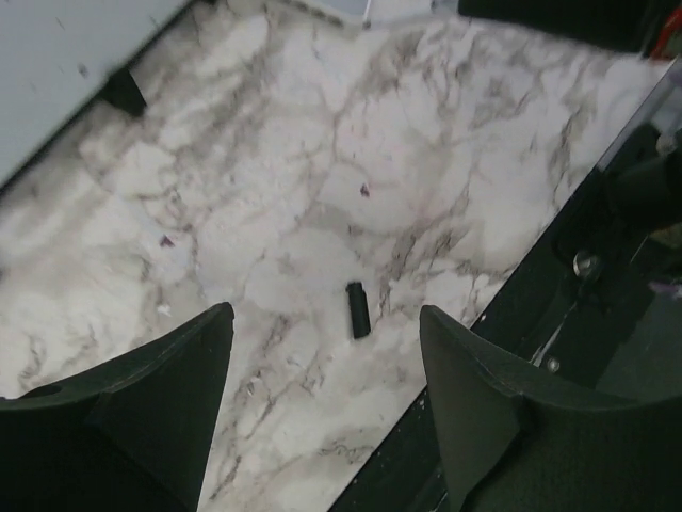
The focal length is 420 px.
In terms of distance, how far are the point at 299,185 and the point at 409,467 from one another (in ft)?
0.742

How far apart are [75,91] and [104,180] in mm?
57

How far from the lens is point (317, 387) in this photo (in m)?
0.297

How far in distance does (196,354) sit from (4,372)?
21.3 cm

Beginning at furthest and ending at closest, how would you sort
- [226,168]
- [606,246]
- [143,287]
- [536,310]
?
[606,246]
[536,310]
[226,168]
[143,287]

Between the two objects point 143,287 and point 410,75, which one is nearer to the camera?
point 143,287

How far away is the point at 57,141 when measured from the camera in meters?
0.274

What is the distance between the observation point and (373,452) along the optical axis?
0.301 m

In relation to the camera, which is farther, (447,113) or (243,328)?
(447,113)

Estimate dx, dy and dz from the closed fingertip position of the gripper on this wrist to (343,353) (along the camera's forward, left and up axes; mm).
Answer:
(157, -6, -49)

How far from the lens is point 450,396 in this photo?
0.107m

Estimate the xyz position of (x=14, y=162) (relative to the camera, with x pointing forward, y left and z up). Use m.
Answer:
(0.240, 0.192, 0.057)

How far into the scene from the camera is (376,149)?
34.2 cm

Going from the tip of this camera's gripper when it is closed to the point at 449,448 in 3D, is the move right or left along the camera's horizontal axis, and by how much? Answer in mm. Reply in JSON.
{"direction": "right", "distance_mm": 34}

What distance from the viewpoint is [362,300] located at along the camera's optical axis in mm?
312

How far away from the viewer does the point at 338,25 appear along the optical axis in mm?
351

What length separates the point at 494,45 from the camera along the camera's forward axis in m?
0.399

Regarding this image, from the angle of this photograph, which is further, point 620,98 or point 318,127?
point 620,98

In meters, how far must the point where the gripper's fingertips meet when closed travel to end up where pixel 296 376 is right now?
0.160

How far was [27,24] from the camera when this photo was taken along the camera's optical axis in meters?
0.214

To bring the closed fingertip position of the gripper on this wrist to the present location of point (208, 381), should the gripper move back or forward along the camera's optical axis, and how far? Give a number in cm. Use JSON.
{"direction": "back", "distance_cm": 2.7}

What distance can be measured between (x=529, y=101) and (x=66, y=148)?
392mm

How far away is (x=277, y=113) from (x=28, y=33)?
0.510 ft

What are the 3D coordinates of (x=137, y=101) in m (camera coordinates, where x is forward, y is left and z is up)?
(0.280, 0.140, 0.108)

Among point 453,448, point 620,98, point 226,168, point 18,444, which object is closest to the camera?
point 18,444

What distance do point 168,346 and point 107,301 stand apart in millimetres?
198

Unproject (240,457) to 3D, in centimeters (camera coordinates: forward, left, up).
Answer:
(27.5, 6.9, -13.0)
